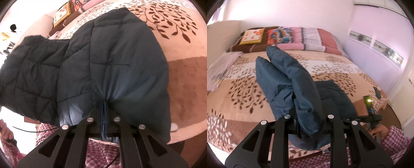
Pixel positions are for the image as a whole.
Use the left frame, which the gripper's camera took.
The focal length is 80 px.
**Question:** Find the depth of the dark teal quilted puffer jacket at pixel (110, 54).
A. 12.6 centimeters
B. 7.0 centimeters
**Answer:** A. 12.6 centimeters

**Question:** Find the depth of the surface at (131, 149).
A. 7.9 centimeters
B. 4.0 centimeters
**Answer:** B. 4.0 centimeters

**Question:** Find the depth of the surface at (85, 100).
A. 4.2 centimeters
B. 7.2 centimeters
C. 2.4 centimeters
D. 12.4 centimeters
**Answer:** D. 12.4 centimeters

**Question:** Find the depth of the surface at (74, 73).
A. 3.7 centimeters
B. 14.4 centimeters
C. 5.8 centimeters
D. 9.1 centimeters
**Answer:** B. 14.4 centimeters

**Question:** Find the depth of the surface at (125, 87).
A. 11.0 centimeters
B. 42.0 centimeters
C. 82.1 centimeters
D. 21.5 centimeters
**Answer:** A. 11.0 centimeters

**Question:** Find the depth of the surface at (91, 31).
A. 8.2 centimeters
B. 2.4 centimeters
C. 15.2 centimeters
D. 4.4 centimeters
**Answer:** C. 15.2 centimeters

